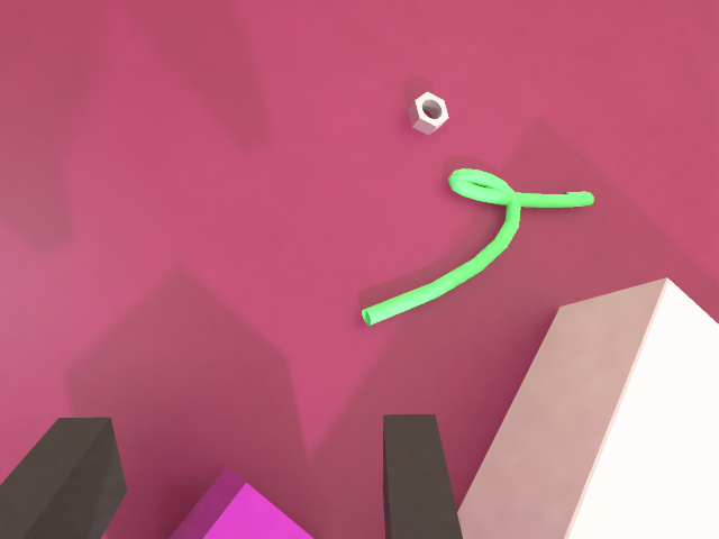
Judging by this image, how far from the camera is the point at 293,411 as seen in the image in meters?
0.189

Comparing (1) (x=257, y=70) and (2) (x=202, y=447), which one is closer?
(2) (x=202, y=447)

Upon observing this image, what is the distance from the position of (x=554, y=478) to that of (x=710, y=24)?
0.364 metres

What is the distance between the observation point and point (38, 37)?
0.629ft

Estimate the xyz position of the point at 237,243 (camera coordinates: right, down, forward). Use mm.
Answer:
(-48, -10, 198)

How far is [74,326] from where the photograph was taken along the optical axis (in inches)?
6.72

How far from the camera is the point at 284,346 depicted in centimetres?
19.4

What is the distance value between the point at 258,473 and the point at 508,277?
14.0cm

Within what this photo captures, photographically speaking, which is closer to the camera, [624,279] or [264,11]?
[264,11]

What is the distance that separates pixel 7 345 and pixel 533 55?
0.938 feet

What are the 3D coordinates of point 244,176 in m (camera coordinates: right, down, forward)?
(-0.047, -0.038, 0.206)

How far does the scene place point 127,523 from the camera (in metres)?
0.161

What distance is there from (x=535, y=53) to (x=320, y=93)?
0.138m

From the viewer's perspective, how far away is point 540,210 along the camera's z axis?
258 millimetres

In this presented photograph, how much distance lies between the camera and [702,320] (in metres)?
0.193

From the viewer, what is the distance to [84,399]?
16.6cm

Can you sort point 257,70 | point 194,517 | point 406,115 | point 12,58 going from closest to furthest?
point 194,517 < point 12,58 < point 257,70 < point 406,115
